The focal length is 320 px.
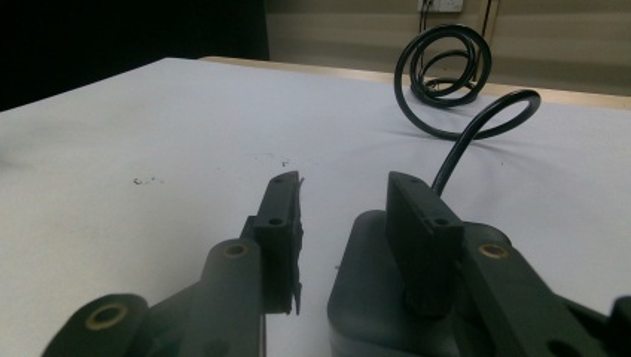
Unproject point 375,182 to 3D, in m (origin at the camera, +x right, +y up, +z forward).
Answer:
(0.048, -0.002, 0.254)

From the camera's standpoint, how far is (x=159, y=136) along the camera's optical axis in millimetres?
352

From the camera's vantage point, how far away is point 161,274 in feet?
0.639

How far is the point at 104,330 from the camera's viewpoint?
0.052 meters

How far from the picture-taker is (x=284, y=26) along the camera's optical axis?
65.84 inches

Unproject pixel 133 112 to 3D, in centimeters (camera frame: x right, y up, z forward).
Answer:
(-23.4, 8.7, 41.5)

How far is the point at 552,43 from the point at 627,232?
4.346ft

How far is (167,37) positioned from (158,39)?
0.033m

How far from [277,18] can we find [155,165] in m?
1.600

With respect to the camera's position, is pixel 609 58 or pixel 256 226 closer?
pixel 256 226

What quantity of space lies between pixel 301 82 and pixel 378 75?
13.7 centimetres

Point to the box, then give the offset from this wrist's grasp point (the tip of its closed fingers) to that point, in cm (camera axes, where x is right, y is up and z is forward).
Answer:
(372,298), offset (1.0, -3.1, -0.7)

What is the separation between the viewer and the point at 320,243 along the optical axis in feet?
0.676

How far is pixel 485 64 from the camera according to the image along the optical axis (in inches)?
11.81

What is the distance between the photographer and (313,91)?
0.427 meters

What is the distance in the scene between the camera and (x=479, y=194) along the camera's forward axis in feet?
0.765

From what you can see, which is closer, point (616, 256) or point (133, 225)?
point (616, 256)

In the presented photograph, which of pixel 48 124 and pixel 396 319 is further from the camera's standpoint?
pixel 48 124
